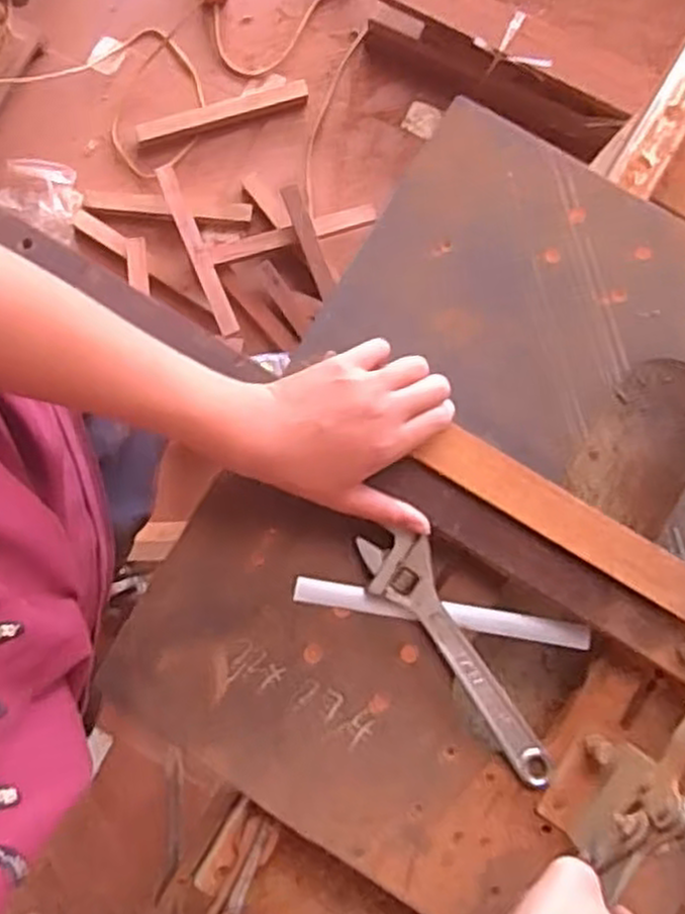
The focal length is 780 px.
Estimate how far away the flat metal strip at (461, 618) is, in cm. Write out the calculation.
Edges: (291, 590), (590, 639)
True size across the view ≈ 20.6 cm
Size in the image = √((590 − 291)² + (639 − 590)²) = 303 px
Distance = focal length × true size ÷ size in the image = 780 × 20.6 ÷ 303 = 53.0 cm
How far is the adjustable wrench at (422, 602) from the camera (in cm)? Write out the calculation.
Edges: (395, 530), (538, 790)
True size across the view ≈ 19.6 cm
Size in the image = √((538 − 395)² + (790 − 530)²) = 297 px
Distance = focal length × true size ÷ size in the image = 780 × 19.6 ÷ 297 = 51.5 cm
